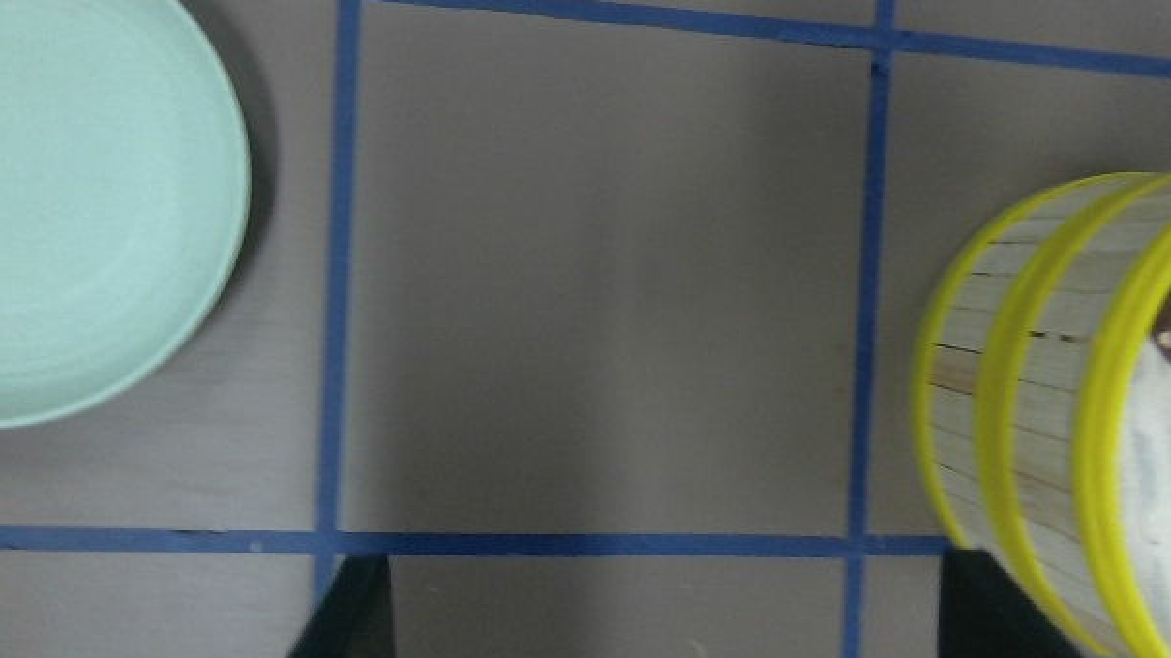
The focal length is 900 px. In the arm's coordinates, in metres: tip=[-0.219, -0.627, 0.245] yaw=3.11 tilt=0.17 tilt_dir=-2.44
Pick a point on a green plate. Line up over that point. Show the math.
Green plate: at (105, 122)
Where the gripper would land: (548, 383)
Offset right in the picture ≈ -0.186 m
Offset up in the picture ≈ 0.114 m
Picture right, in the arm's axes = (cos(yaw), sin(yaw)) = (cos(3.11), sin(3.11)) = (-1.000, 0.032)
Picture up, in the arm's axes = (-sin(yaw), cos(yaw)) = (-0.032, -1.000)
Move = offset right × picture right + offset up × picture up = -0.186 × (-1.000, 0.032) + 0.114 × (-0.032, -1.000) = (0.182, -0.120) m
New position = tip + move = (-0.219, -0.627) + (0.182, -0.120) = (-0.037, -0.747) m
Length of the move = √(0.182² + (-0.120)²) = 0.218 m
Lined up to begin with (within 0.02 m)? 0.218 ≥ 0.02, so no
